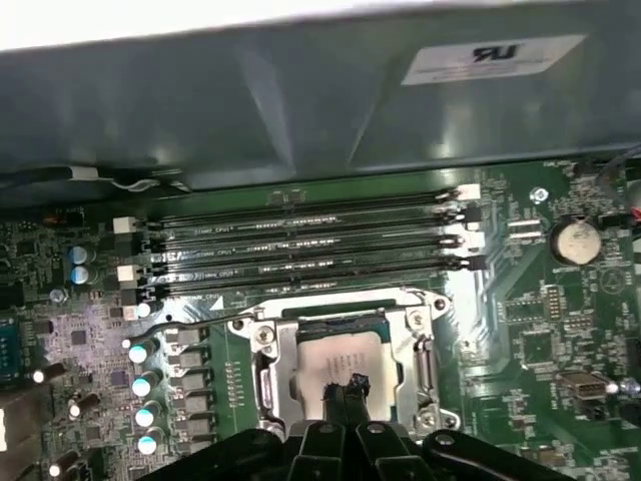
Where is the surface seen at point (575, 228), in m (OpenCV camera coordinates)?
(0.119, -0.008, 0.182)

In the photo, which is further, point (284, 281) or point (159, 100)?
point (284, 281)

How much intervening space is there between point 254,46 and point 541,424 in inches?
8.13

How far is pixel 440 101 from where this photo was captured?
0.322ft

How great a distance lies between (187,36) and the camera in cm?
6.1

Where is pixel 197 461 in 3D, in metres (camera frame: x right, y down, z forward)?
(-0.029, 0.051, 0.093)

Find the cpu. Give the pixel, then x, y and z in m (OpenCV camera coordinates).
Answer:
(327,359), at (0.003, 0.051, 0.177)

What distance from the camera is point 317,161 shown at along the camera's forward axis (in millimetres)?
156

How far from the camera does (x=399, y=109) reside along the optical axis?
0.102m

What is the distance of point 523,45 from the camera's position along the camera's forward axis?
7.1 cm

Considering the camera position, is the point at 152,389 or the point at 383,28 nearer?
the point at 383,28

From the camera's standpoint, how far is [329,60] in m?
0.071

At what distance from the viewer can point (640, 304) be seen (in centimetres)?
18.9

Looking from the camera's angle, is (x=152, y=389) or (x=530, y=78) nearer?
(x=530, y=78)

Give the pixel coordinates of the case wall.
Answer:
(321, 101)

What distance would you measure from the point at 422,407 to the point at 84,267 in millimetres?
166

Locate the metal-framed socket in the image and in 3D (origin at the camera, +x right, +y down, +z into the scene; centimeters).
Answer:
[267,353], at (-2.4, 4.9, 18.3)

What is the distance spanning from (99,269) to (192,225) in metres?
0.049

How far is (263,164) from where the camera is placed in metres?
0.154

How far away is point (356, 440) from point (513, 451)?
12.2 cm
